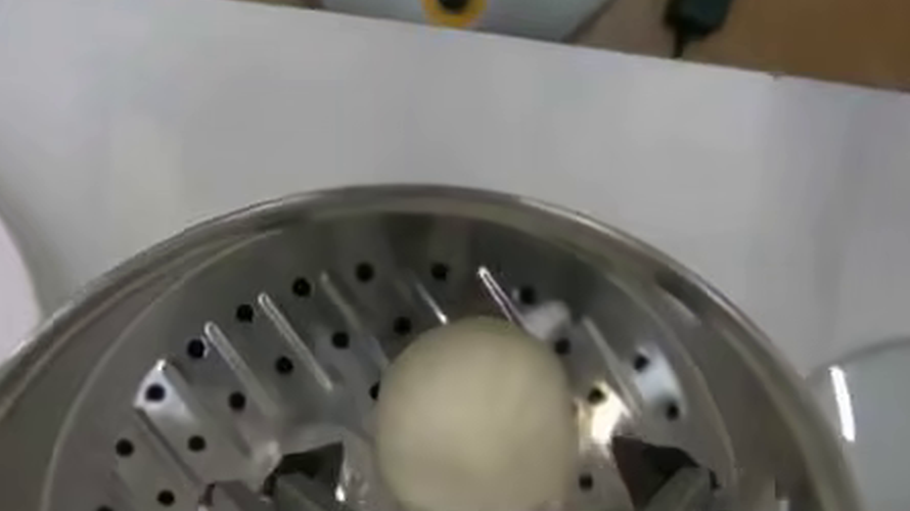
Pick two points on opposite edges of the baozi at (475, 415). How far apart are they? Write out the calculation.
Actual size ≈ 7.3 cm
Edge pixels: (375, 415), (579, 415)
Apparent size = 579 − 375 = 204 px
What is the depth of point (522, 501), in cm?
23.3
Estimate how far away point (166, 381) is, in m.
0.252
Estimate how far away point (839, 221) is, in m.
0.430
